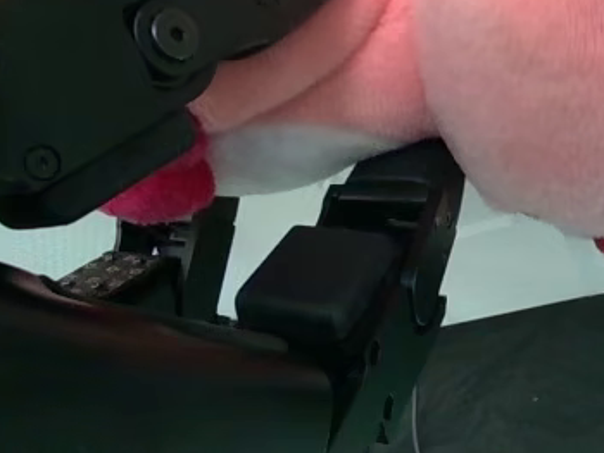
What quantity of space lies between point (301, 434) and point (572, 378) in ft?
2.541

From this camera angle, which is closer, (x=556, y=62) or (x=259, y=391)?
(x=259, y=391)

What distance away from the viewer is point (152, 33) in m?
0.084

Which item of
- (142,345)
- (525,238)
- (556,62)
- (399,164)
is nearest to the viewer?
(142,345)

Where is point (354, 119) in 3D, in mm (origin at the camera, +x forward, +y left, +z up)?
(122, -10, 19)

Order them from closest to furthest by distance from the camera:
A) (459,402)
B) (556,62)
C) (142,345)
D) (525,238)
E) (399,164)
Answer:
(142,345), (556,62), (399,164), (525,238), (459,402)

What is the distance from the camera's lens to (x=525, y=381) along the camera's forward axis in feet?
2.690

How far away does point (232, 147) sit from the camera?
128 millimetres

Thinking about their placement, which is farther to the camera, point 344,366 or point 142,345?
point 344,366

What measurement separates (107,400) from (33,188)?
0.027m

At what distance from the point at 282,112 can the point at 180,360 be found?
0.062 meters

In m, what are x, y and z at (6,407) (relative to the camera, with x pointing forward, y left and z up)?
(0.059, 0.025, -0.015)

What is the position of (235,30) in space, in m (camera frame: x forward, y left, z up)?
(0.093, 0.009, 0.027)

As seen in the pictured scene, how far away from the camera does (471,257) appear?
364 mm

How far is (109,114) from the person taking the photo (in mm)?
83

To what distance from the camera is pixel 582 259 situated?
373mm

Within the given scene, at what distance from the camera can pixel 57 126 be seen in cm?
7.9

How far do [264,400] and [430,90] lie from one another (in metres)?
0.067

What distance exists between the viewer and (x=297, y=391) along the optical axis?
0.279 feet

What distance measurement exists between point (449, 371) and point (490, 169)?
0.816 meters

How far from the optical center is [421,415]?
905 mm

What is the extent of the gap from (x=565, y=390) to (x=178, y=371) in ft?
2.615

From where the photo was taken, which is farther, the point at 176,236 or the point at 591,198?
the point at 176,236
